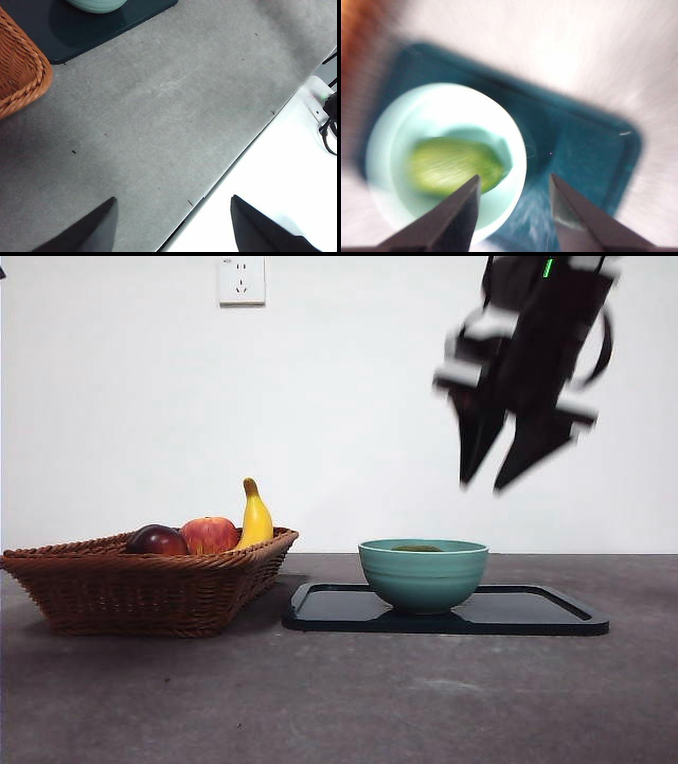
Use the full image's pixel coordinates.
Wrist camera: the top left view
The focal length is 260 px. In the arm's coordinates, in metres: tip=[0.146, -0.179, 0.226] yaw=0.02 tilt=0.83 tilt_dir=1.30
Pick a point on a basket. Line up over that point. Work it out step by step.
Basket: pixel (10, 70)
Where the gripper would land: (123, 237)
Error right in the image ~ -0.145 m
Error up in the image ~ 0.173 m
Image right, in the arm's axes = (cos(yaw), sin(yaw)) = (cos(0.02), sin(0.02)) = (1.000, 0.020)
Image up, in the arm's axes = (-sin(yaw), cos(yaw)) = (-0.020, 1.000)
Move = error right * image right + error up * image up = -0.145 * (1.000, 0.020) + 0.173 * (-0.020, 1.000) = (-0.148, 0.170) m
New position = tip + move = (0.146, -0.179) + (-0.148, 0.170) = (-0.002, -0.009) m
Distance to move = sqrt((-0.148)**2 + 0.170**2) = 0.225 m
Lined up already (within 0.02 m)? 0.225 >= 0.02, so no
